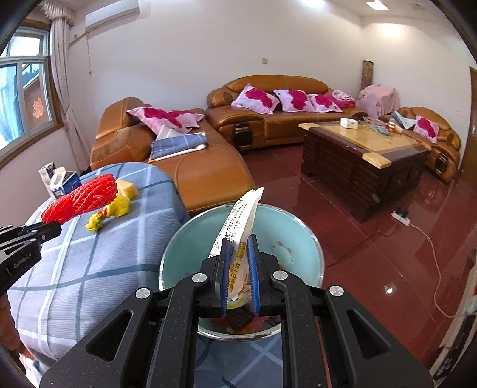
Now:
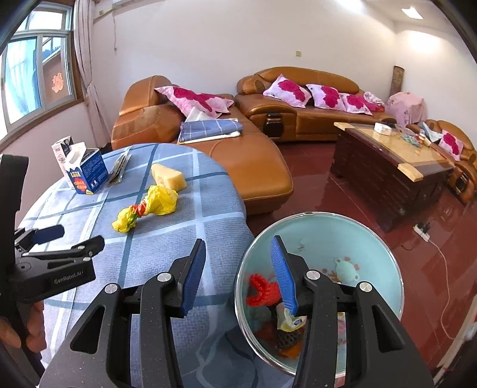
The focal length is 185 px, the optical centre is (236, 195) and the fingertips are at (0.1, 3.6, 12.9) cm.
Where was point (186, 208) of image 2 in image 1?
[135, 209]
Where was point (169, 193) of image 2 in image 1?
[122, 199]
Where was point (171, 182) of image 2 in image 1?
[126, 192]
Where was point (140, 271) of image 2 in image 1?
[102, 255]
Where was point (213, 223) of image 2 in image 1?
[151, 217]
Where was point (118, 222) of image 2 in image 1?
[89, 224]
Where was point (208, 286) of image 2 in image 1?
[140, 259]
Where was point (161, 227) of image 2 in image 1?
[118, 225]
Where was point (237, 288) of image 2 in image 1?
[163, 261]
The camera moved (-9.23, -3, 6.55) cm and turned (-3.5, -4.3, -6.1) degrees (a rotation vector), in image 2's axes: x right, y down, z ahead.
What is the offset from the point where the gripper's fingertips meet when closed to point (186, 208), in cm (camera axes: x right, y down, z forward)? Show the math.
Match in image 1: (135, 209)
Lens distortion: too large to triangulate
Depth ≈ 25.5 cm
Right of the camera ≈ -7.1 cm
Down from the camera ≈ 1.8 cm
Offset = (right, down, depth) - fingertips = (-7.1, 1.8, 25.5) - (0.1, 3.6, 12.9) = (-7.2, -1.8, 12.6) cm
Between the fingers? no
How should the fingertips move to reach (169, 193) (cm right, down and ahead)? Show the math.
Match in image 1: (122, 199)
Lens distortion: too large to triangulate
Depth ≈ 23.9 cm
Right of the camera ≈ -9.0 cm
Down from the camera ≈ -0.3 cm
Offset = (right, down, depth) - fingertips = (-9.0, -0.3, 23.9) - (0.1, 3.6, 12.9) = (-9.1, -3.9, 11.0) cm
Between the fingers? no
